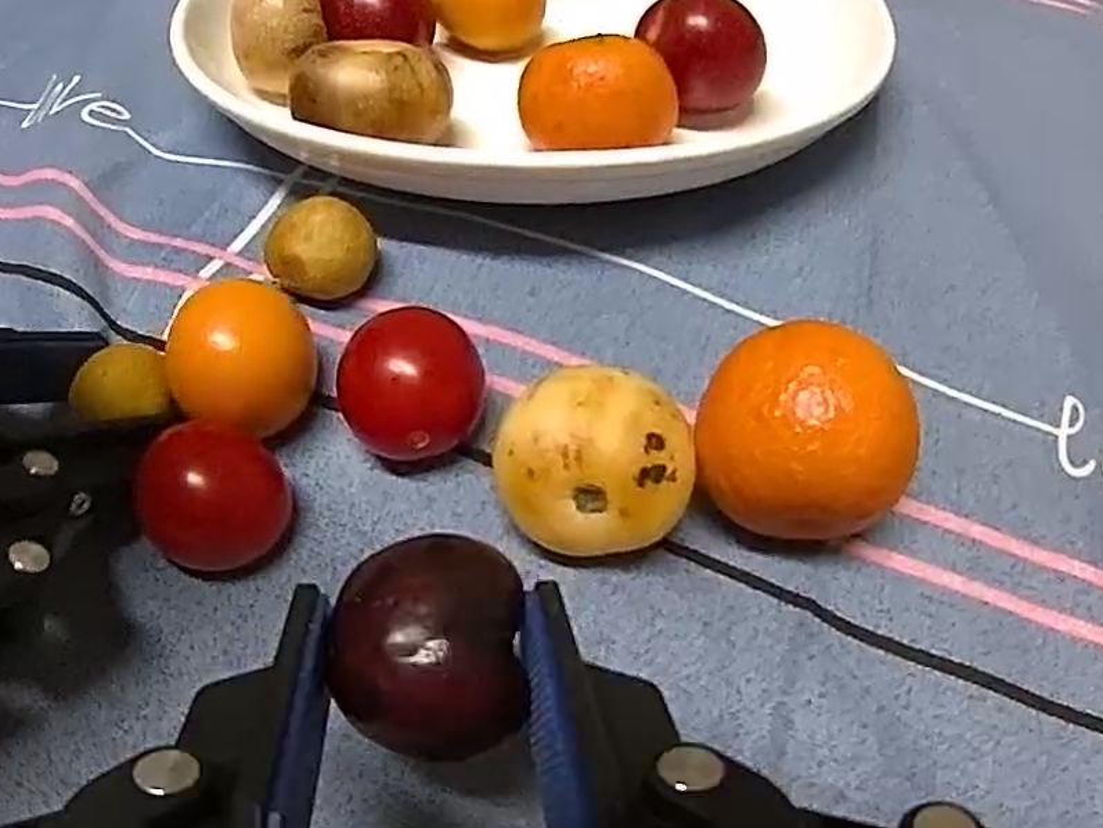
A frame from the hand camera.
to bring the yellow fruit seen at (593, 456) to the white plate seen at (831, 36), closer to camera or farther from camera? farther
Should the white plate seen at (831, 36) go down or up in the frame in order to reach the yellow fruit seen at (593, 456)? down
The white plate seen at (831, 36) stays put while the red fruit seen at (216, 506) is moved to it. Is that move closer to the camera or farther from the camera? farther
To put the white plate seen at (831, 36) at the red fruit seen at (216, 506), which way in the frame must it move? Answer with up or down. down
In image coordinates, must the white plate seen at (831, 36) move up or down to reach the orange seen at (807, 418)? down
Looking at this image, is the yellow fruit seen at (593, 456) narrow enough for a gripper whose fingers open to 90 mm? Reply YES or NO. YES
